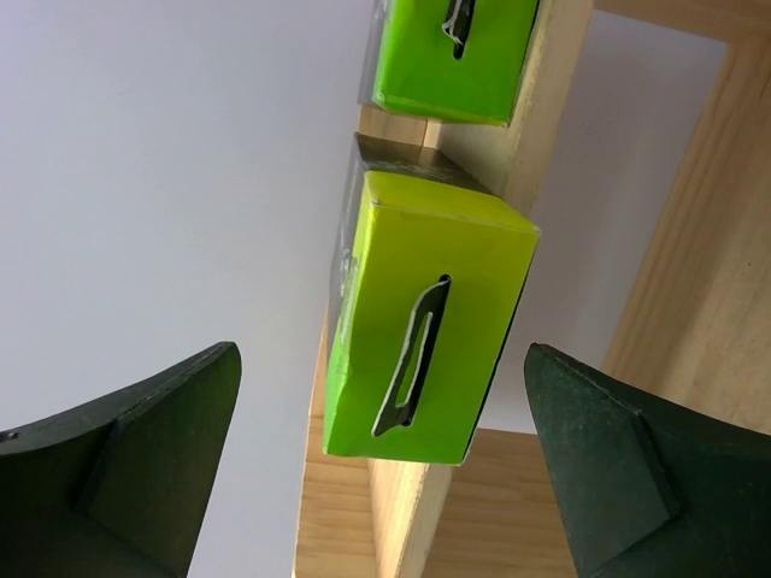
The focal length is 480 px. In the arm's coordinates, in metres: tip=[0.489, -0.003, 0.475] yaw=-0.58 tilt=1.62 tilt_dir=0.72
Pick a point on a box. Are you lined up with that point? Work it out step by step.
Box: pixel (435, 253)
Spot straight below the gripper: (405, 351)
Gap right in the picture ≈ 0.030 m
Gap up in the picture ≈ 0.013 m
Picture right, in the arm's axes = (cos(yaw), sin(yaw)) = (cos(-0.58), sin(-0.58)) = (0.836, -0.548)
Picture up, in the arm's axes = (-sin(yaw), cos(yaw)) = (0.548, 0.836)
Move = gap right * picture right + gap up * picture up = 0.030 * (0.836, -0.548) + 0.013 * (0.548, 0.836) = (0.032, -0.006) m
Goal = tip + move = (0.489, -0.003) + (0.032, -0.006) = (0.521, -0.009) m
Length of the move = sqrt(0.032^2 + (-0.006)^2) = 0.033 m
Lined up (within 0.02 m)? 0.033 >= 0.02, so no
